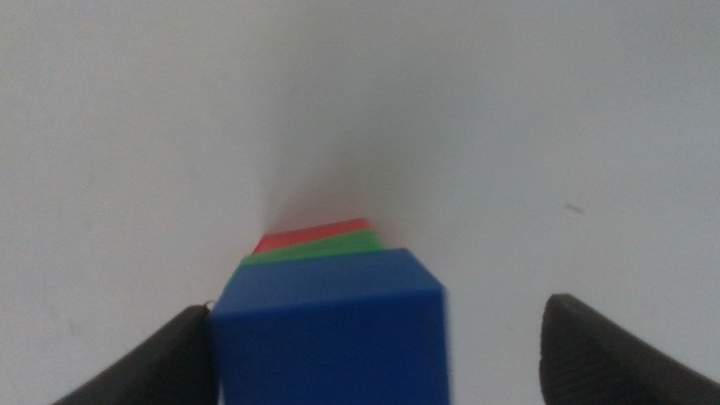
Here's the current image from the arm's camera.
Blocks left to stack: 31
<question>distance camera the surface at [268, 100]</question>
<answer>24.3 cm</answer>
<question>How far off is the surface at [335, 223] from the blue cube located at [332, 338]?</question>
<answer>13.0 cm</answer>
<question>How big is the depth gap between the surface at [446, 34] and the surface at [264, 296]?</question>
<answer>11.4 cm</answer>
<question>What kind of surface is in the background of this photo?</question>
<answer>It is a plain, pale grey or whitish surface with a few faint marks.</answer>
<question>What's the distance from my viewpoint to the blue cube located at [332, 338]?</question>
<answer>12.4 cm</answer>
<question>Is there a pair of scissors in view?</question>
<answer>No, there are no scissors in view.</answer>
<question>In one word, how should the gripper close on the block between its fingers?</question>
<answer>Gently</answer>
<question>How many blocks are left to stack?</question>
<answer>31 blocks</answer>
